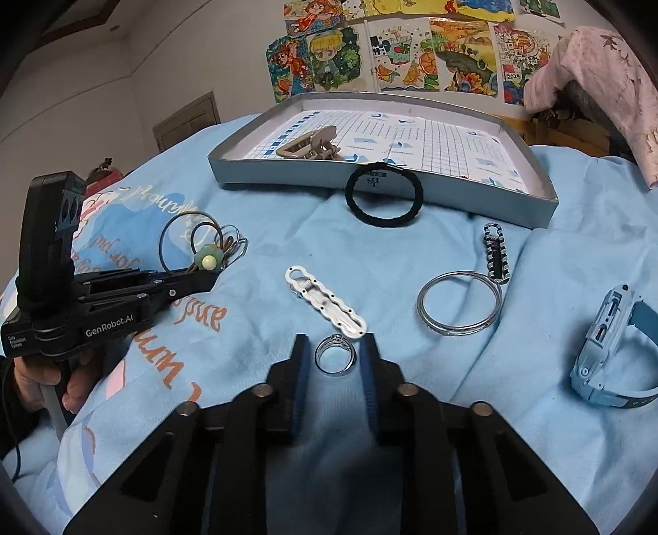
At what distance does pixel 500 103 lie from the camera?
660 mm

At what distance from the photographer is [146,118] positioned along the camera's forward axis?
1496 millimetres

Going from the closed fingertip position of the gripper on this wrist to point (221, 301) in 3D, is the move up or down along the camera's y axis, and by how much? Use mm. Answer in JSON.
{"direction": "up", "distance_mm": 23}

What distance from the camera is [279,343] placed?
0.119 m

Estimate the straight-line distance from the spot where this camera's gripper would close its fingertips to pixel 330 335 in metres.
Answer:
0.015

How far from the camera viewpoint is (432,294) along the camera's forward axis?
0.411 feet

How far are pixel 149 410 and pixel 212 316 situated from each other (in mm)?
64

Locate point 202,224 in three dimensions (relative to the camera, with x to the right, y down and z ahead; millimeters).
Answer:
(-123, -52, 218)

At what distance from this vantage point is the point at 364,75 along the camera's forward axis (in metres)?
0.836

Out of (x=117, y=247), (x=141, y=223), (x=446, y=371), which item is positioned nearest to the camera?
(x=446, y=371)

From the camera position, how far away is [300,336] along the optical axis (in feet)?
0.357

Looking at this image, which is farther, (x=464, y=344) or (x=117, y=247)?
(x=117, y=247)

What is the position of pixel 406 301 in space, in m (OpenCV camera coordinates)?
(0.039, 0.012, 0.128)

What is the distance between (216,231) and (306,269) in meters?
0.107

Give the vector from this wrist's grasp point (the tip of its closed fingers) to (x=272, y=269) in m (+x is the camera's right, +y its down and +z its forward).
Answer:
(-0.038, -0.042, 0.028)

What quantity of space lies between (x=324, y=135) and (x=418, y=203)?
10.9 cm

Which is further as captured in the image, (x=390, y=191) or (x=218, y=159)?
(x=218, y=159)

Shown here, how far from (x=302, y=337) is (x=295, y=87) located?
1321mm

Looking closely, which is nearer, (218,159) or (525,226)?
(525,226)

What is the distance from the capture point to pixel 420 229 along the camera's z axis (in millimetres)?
176

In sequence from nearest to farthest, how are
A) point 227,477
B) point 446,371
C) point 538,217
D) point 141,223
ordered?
point 227,477 < point 446,371 < point 538,217 < point 141,223

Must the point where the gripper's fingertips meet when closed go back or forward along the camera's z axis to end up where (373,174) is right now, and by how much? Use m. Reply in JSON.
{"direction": "forward", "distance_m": 0.050}

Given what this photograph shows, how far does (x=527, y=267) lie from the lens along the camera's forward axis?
0.113 m

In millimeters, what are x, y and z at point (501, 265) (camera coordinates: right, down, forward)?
(102, -7, 126)

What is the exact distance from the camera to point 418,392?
70 mm

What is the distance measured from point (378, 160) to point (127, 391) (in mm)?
287

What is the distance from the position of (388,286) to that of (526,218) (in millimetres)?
138
